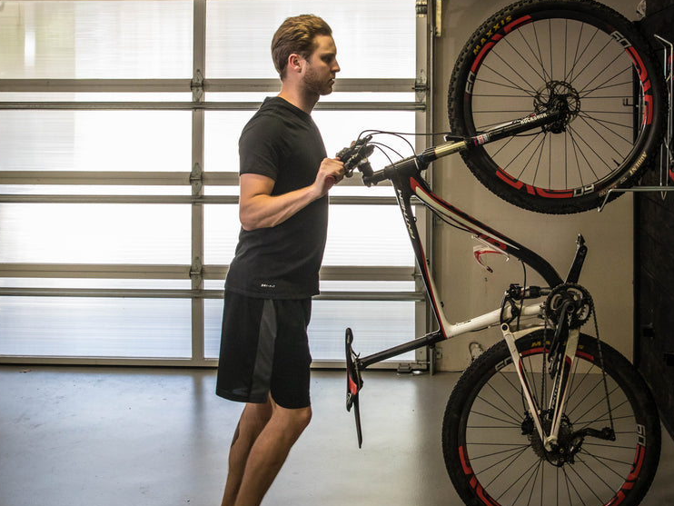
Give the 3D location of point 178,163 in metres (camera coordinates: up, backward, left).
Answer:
(0.53, -5.25, 0.93)

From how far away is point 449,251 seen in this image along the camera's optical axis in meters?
5.09

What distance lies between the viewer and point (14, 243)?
539cm

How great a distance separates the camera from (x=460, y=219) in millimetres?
2627

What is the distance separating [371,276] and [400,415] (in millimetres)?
1094

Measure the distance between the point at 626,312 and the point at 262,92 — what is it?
8.12 feet

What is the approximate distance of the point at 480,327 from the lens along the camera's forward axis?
270cm

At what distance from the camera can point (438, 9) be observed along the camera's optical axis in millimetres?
4884

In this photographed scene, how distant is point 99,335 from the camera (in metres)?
5.36

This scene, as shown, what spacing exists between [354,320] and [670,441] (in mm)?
1984

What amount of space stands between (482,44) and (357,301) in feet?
9.17

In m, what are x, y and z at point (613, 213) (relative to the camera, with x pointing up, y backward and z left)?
(0.23, -4.95, -1.58)

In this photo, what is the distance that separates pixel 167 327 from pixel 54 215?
3.10 feet

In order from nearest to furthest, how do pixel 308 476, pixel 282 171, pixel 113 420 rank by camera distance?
1. pixel 282 171
2. pixel 308 476
3. pixel 113 420

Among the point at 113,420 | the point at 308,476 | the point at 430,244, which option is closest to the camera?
the point at 308,476

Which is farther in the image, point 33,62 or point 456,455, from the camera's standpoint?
point 33,62

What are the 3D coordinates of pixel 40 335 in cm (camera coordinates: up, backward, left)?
(-50, -539, 178)

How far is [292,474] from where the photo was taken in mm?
3509

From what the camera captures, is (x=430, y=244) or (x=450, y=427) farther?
(x=430, y=244)

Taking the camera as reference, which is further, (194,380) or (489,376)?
(194,380)

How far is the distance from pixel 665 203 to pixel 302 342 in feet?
7.53

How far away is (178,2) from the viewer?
17.0 ft

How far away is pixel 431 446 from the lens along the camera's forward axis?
3.83 metres
